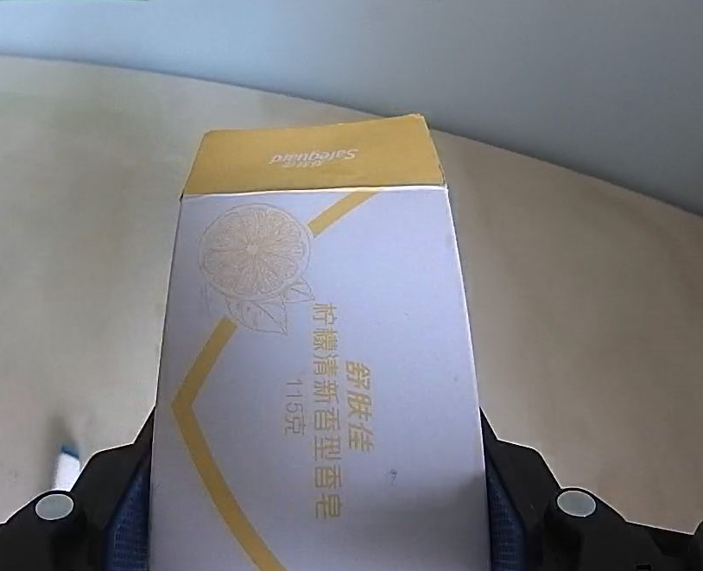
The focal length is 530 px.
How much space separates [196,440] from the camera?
0.315 feet

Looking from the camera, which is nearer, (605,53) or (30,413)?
(30,413)

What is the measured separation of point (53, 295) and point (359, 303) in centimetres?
27.1

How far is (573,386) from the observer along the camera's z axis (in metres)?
0.284

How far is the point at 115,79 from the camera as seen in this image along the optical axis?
1.530 ft

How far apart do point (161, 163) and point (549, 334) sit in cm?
30.6

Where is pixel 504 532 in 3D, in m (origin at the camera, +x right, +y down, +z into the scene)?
(0.027, 0.043, 0.083)

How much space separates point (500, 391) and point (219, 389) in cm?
21.2

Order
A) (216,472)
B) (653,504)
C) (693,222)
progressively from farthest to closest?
(693,222), (653,504), (216,472)

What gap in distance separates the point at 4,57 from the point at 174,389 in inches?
25.22

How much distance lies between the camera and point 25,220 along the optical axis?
34.1 cm

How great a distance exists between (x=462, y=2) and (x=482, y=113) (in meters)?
0.097

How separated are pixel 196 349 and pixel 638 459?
259 millimetres

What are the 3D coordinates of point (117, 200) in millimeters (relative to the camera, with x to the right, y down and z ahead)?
(-171, -62, 358)

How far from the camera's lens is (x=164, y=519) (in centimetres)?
8.8

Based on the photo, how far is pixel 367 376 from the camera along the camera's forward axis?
0.335 feet

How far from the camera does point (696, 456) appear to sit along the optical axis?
25.4cm

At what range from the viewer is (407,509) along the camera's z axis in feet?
0.292

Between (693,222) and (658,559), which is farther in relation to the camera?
(693,222)

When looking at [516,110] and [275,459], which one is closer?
[275,459]

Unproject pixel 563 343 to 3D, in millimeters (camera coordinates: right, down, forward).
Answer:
(129, 35, 302)

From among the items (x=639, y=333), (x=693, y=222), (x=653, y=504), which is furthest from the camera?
(x=693, y=222)

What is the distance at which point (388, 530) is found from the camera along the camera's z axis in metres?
0.087
